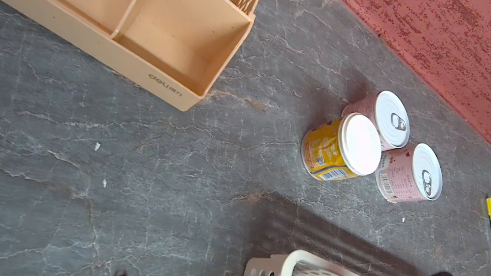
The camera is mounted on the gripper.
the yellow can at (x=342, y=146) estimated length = 4 in
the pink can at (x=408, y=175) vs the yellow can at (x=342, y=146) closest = The yellow can
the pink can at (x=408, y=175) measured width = 4 in
